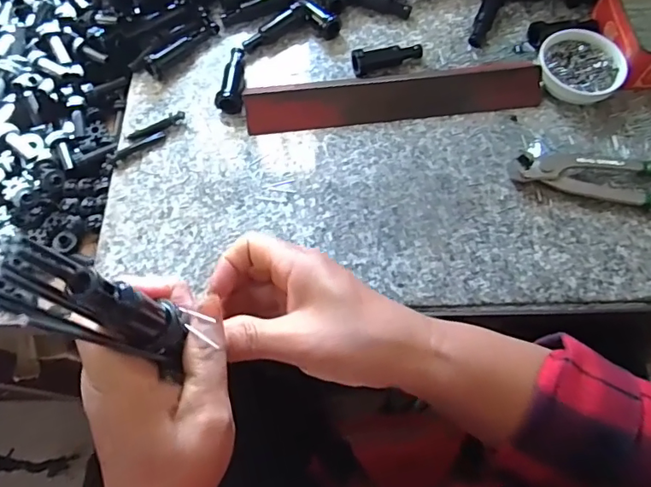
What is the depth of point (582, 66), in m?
0.44
